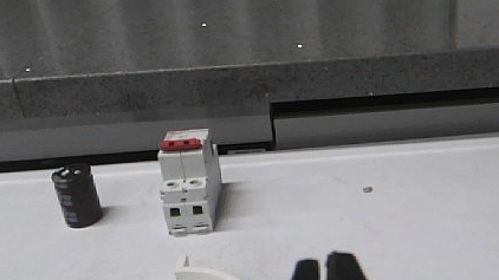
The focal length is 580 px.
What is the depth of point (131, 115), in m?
0.567
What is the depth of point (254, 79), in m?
0.548
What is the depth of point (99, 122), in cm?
57.0
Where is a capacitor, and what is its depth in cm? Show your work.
Position in the image: (77, 197)
Edge pixels: (68, 165), (87, 226)
Apparent size = √((87 − 68)² + (226 − 165)²) = 64 px
Actual size ≈ 5.3 cm
Distance from the camera = focal length × actual size ÷ apparent size = 580 × 5.3 ÷ 64 = 48.0 cm
